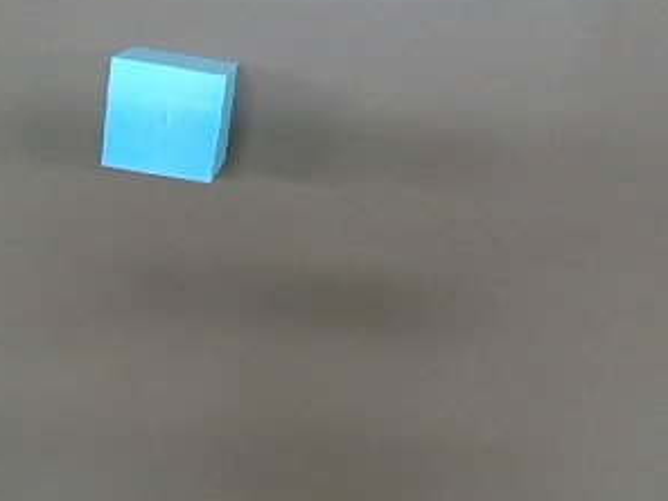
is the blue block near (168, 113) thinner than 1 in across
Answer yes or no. no
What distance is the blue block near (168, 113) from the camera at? about 472 mm
